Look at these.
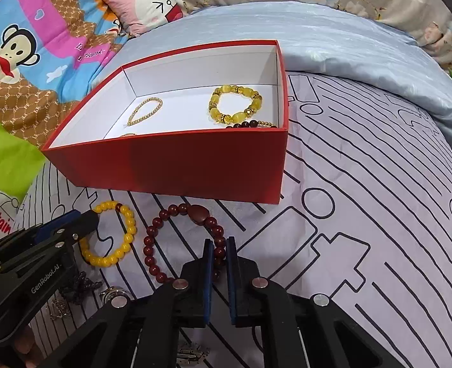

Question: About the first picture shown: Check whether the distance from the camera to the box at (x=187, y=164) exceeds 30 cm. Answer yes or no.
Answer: No

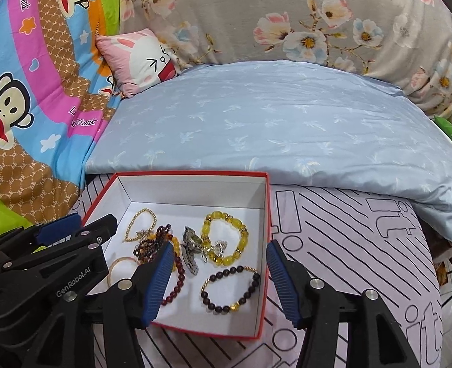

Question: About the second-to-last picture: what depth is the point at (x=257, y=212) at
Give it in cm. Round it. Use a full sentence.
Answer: The point at (x=257, y=212) is at a depth of 14 cm.

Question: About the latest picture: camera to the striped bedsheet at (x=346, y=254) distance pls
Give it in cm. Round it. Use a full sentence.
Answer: Relative to the camera, the striped bedsheet at (x=346, y=254) sits at a depth of 21 cm.

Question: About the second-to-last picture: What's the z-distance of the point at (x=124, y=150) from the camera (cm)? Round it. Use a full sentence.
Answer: From where the picture was taken, the point at (x=124, y=150) is about 11 cm away.

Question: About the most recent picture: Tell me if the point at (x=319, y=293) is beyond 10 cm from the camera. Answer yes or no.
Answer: No

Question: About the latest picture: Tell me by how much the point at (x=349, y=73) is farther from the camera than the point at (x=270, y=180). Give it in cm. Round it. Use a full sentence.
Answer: The extra depth of the point at (x=349, y=73) over the point at (x=270, y=180) is 42 cm.

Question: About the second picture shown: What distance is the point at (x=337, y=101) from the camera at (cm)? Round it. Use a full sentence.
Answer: Seen from the camera, the point at (x=337, y=101) lies at a depth of 51 cm.

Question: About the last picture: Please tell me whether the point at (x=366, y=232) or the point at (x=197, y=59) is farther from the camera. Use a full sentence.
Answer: Given the point at (x=366, y=232) and the point at (x=197, y=59), the farther one from the lens is the point at (x=197, y=59).

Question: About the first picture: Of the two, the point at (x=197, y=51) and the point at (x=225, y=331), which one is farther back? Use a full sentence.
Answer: Between the point at (x=197, y=51) and the point at (x=225, y=331), the more distant from the lens is the point at (x=197, y=51).

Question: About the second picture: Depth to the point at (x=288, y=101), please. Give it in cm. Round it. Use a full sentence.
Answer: The estimated depth of the point at (x=288, y=101) from the camera is 49 cm.

